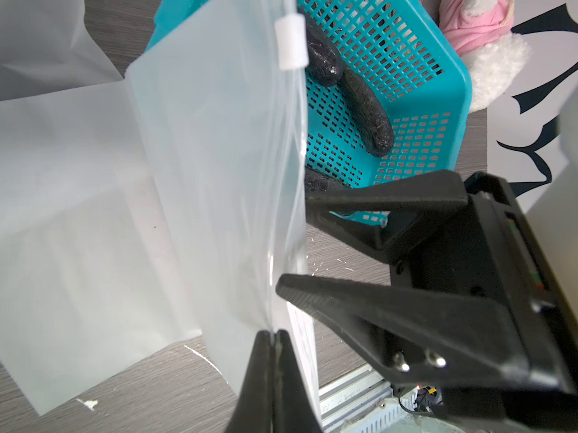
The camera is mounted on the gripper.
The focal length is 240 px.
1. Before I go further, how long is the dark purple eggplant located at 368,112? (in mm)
125 millimetres
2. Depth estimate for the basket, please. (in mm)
308 millimetres
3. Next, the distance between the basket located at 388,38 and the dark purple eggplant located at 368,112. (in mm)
83 millimetres
